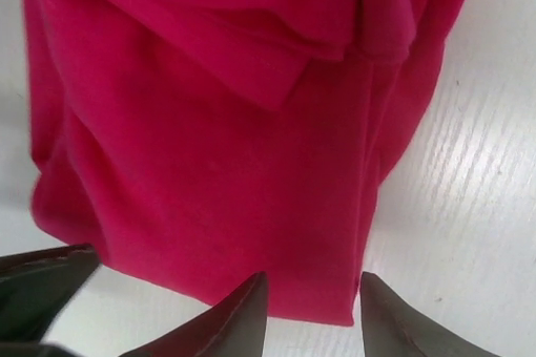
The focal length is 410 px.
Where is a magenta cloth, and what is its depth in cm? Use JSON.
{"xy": [223, 121], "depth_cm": 16.6}
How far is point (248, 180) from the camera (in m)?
0.169
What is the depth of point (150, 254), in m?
0.180
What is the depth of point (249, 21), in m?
0.146
